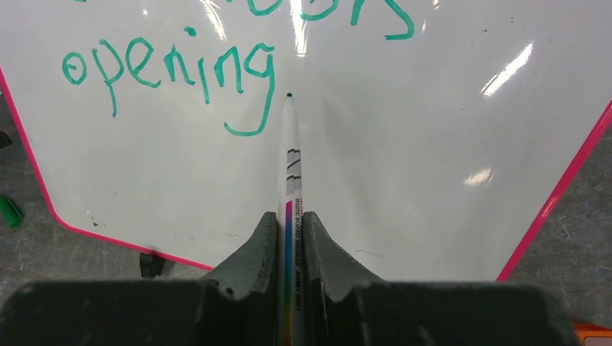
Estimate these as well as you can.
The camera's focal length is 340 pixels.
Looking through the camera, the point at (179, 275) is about 13.7 inches away.
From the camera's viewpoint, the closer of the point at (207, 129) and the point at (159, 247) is the point at (207, 129).
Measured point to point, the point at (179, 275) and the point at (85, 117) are 7.1 inches apart.
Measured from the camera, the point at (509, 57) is 7.2 inches away.
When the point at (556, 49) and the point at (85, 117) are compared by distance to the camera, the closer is the point at (556, 49).
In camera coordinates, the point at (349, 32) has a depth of 7.6 inches.
